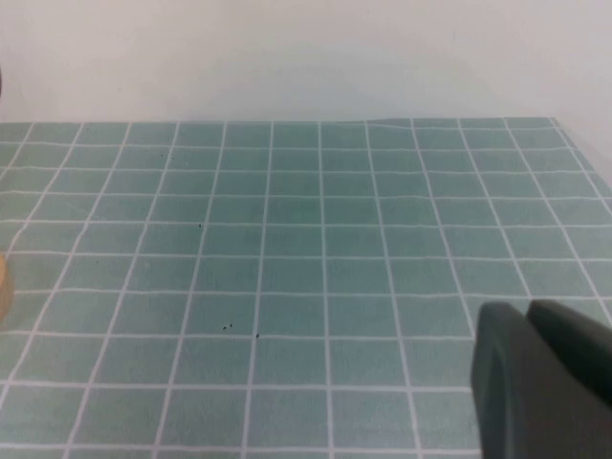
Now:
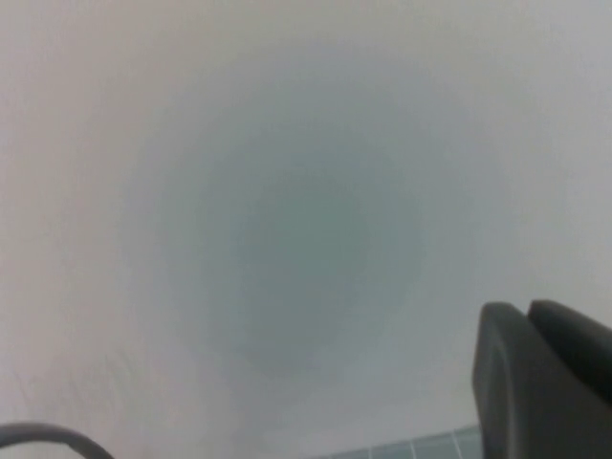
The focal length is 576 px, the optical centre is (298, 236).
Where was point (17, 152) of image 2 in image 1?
out of view
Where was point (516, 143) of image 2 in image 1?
out of view
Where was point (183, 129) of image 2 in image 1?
out of view
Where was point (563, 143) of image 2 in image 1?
out of view
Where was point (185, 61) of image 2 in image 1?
out of view
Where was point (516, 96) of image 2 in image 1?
out of view
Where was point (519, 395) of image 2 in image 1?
on the gripper
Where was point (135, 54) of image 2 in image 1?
out of view
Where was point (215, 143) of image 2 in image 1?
out of view
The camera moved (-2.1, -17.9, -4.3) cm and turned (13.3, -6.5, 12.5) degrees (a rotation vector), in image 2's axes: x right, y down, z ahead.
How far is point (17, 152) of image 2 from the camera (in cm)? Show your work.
Match in image 1: out of view, so can't triangulate
Depth by eye ≈ 46.9 cm
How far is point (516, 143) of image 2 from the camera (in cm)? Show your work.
Match in image 1: out of view, so can't triangulate
Depth by eye ≈ 47.2 cm
